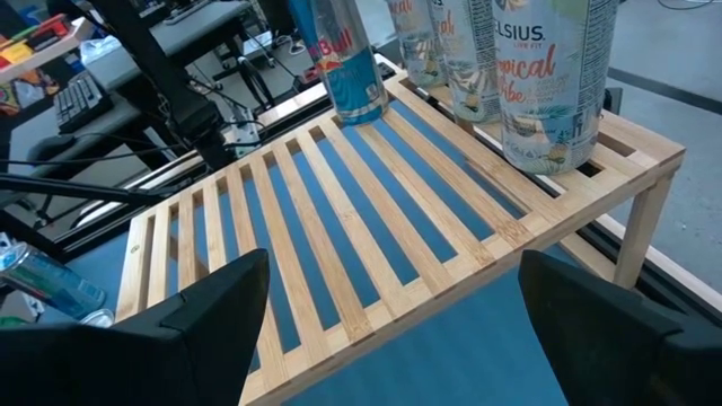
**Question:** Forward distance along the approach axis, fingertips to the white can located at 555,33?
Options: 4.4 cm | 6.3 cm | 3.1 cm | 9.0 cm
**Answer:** 9.0 cm

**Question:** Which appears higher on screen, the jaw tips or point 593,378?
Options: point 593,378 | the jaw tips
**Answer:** the jaw tips

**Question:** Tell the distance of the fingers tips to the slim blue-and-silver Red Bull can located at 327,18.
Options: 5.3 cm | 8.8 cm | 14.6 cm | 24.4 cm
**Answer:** 24.4 cm

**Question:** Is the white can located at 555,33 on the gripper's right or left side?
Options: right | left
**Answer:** right

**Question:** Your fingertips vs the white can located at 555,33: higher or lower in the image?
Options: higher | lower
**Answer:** lower

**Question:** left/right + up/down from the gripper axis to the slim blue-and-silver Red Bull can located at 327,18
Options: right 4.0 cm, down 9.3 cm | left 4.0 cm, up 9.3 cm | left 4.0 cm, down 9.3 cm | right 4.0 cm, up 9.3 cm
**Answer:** left 4.0 cm, up 9.3 cm

